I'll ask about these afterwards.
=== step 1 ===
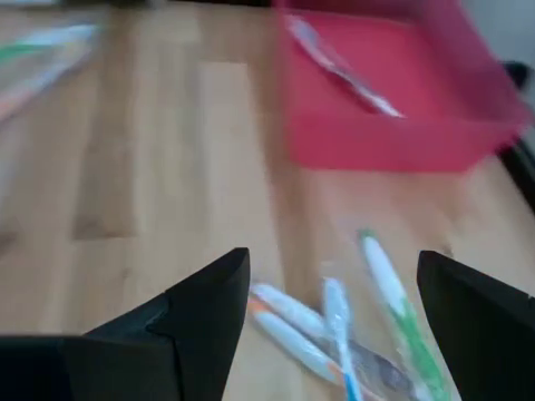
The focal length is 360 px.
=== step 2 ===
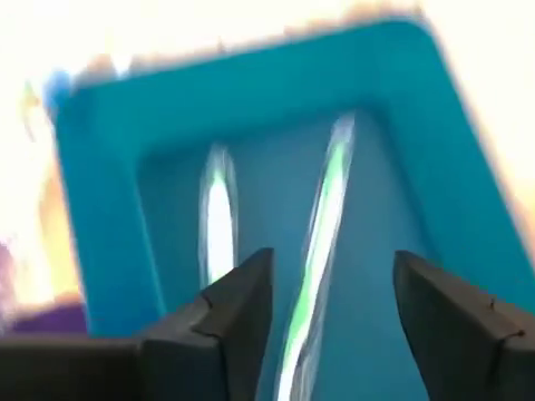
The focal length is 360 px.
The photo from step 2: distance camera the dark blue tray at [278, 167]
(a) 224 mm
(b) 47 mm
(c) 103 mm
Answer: (a) 224 mm
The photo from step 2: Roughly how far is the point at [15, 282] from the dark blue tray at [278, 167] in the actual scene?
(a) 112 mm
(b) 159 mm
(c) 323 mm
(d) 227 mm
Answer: (b) 159 mm
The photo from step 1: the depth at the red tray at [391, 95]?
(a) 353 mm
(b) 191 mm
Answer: (a) 353 mm
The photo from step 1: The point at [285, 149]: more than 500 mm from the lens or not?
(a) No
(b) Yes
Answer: (a) No
